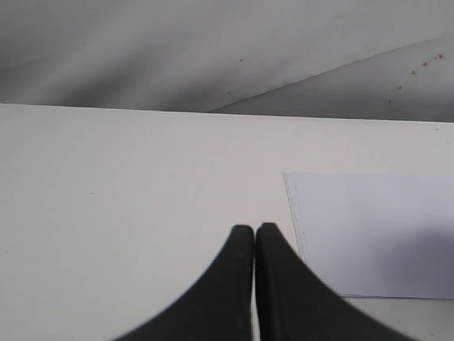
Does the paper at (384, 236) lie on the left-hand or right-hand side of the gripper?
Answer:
The paper at (384, 236) lies to the gripper's right.
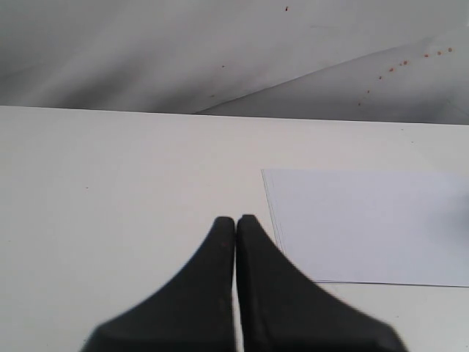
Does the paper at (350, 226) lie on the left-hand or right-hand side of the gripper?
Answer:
The paper at (350, 226) lies to the gripper's right.
